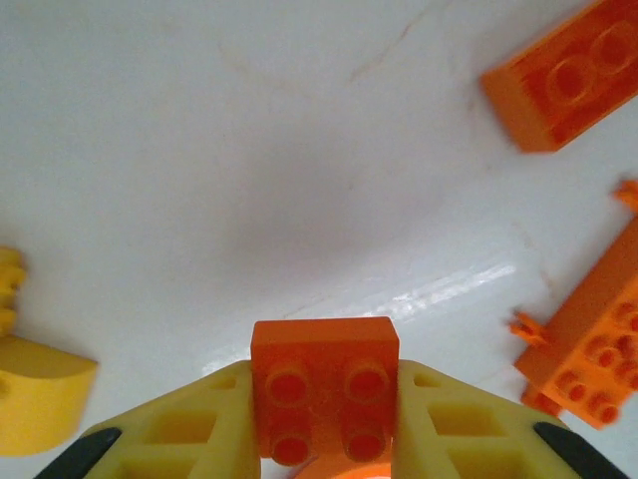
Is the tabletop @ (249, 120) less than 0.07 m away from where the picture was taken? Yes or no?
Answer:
No
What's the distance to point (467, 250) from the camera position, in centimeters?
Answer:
Approximately 15.0 cm
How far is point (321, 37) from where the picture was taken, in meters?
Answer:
Approximately 0.132 m
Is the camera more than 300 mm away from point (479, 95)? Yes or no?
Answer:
No
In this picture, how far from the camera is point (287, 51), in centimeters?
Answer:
Approximately 13.2 cm
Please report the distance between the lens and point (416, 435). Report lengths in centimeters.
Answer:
Approximately 6.2 cm
